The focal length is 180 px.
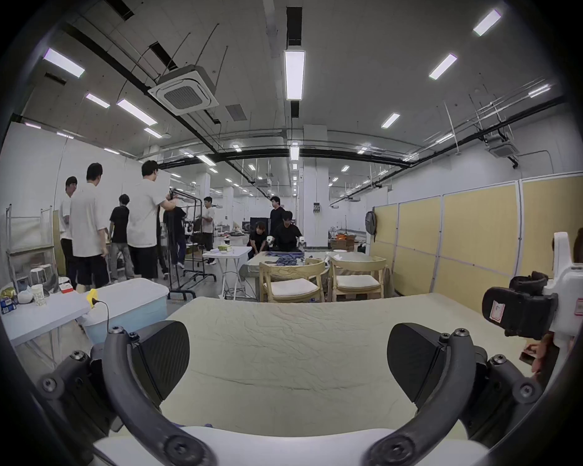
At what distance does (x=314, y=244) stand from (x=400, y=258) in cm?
472.8

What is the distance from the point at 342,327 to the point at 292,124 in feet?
25.59

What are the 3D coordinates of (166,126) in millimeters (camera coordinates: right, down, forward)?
(-5101, -4401, 5148)

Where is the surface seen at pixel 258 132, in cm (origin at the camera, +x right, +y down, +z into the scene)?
(-139.8, -436.0, 678.2)

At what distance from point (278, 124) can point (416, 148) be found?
689.1cm

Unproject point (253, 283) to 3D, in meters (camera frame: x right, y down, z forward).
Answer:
(-0.503, 0.669, 2.252)

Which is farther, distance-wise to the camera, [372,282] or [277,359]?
[372,282]

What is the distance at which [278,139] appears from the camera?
6.38m

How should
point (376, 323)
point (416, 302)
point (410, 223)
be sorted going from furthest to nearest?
1. point (410, 223)
2. point (416, 302)
3. point (376, 323)

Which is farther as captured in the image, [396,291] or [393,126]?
[393,126]

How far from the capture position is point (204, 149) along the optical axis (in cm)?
637.3

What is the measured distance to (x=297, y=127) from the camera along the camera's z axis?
6917 millimetres

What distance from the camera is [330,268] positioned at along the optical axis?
1.92 meters

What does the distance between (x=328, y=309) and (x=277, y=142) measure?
22.330ft

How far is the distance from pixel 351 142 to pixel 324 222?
398.5 cm

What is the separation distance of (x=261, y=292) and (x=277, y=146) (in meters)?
6.14

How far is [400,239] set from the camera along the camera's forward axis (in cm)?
233.1

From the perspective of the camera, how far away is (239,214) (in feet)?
26.68

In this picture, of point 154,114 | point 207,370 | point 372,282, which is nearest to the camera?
point 207,370

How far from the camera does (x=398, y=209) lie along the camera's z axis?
2425mm

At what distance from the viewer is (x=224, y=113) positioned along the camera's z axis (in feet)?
17.96

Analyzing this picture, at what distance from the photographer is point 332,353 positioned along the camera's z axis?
636mm

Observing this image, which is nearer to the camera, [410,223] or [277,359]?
[277,359]
